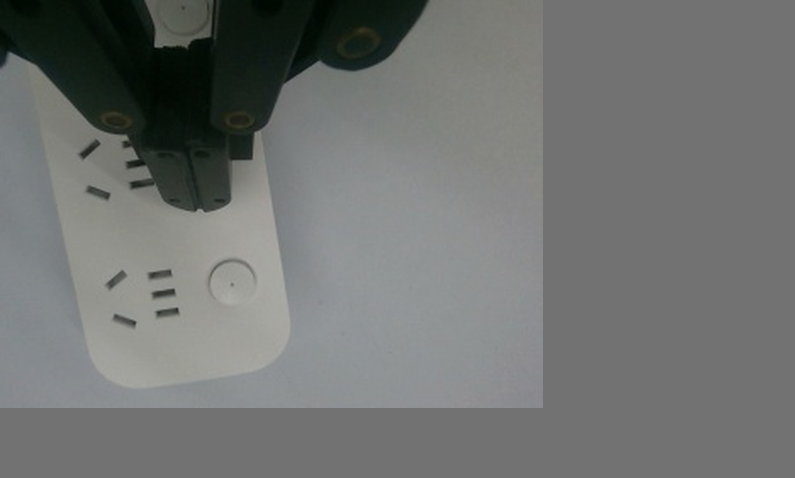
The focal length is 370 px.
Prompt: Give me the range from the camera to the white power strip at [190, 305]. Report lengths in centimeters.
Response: 11.6 centimeters

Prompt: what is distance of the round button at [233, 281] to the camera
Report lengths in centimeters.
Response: 11.5 centimeters

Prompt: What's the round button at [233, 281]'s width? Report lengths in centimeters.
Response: 1.4 centimeters

